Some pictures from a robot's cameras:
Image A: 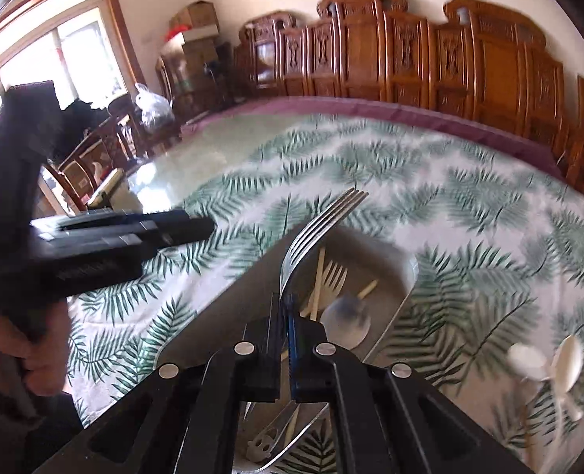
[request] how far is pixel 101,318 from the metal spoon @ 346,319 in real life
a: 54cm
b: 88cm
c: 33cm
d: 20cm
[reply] c
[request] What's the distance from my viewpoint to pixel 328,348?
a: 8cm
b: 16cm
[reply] a
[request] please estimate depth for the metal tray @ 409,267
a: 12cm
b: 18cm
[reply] b
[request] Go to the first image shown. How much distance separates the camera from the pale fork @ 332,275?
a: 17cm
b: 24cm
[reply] b
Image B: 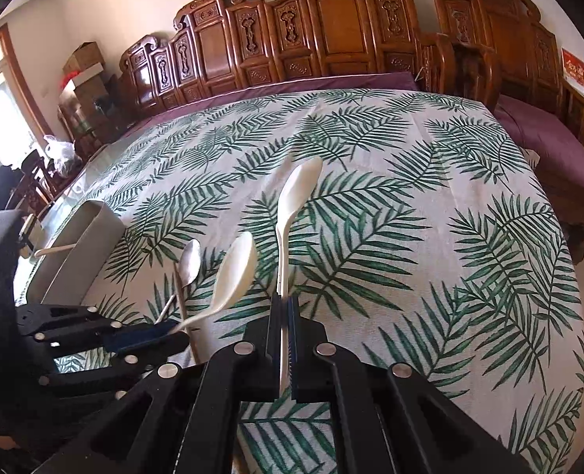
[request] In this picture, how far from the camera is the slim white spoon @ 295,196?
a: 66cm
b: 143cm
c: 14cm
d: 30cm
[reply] c
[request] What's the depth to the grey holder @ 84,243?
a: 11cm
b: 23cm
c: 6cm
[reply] b
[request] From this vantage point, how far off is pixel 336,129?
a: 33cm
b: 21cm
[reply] a
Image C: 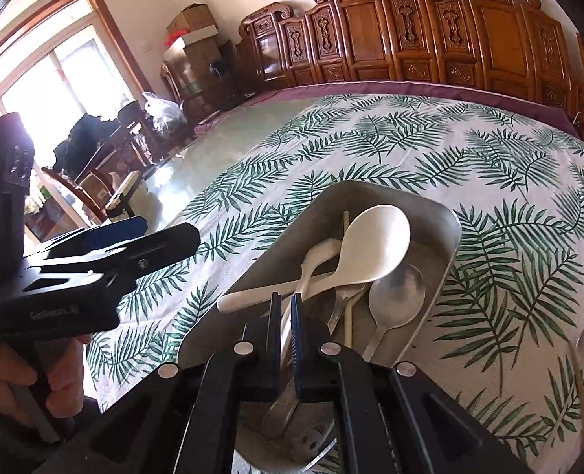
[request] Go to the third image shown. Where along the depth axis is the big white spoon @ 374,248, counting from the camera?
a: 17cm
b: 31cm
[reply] a
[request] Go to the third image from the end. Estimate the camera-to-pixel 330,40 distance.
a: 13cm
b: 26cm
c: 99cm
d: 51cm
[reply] c
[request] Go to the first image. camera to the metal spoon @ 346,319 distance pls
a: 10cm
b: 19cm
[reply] b
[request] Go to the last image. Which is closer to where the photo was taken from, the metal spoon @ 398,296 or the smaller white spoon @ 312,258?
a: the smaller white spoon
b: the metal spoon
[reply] b
